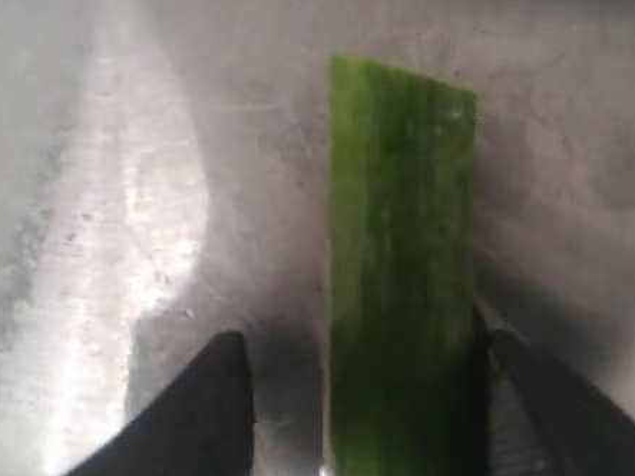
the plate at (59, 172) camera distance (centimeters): 13
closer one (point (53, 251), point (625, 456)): point (625, 456)
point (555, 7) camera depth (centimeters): 11
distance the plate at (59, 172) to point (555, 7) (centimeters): 9
